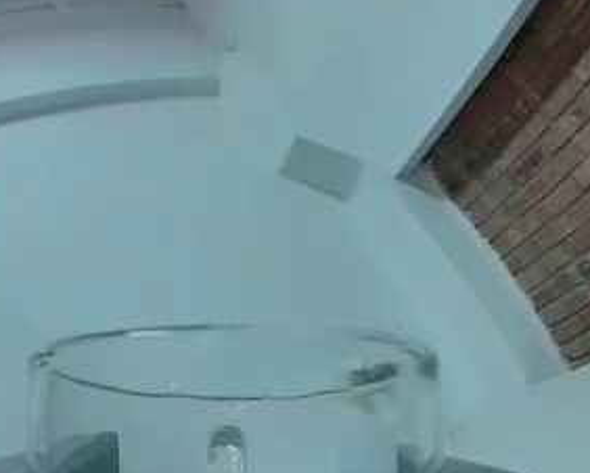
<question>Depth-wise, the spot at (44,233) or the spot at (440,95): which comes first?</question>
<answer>spot at (44,233)</answer>
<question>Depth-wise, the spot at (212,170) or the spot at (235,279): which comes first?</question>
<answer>spot at (235,279)</answer>
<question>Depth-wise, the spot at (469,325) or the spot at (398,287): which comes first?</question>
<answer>spot at (469,325)</answer>
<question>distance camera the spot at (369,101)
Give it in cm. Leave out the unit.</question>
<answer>91.2</answer>
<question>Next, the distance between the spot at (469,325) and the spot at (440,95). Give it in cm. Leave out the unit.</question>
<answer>57.0</answer>
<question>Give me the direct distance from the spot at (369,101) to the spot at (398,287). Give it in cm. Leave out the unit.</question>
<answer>53.7</answer>
